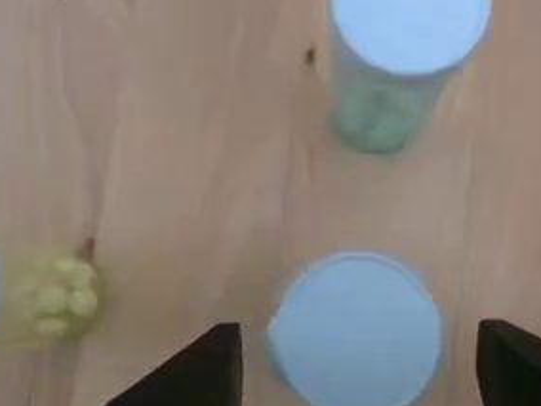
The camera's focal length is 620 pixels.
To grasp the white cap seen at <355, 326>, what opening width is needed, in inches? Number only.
1.0
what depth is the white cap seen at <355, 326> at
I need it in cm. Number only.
9.1
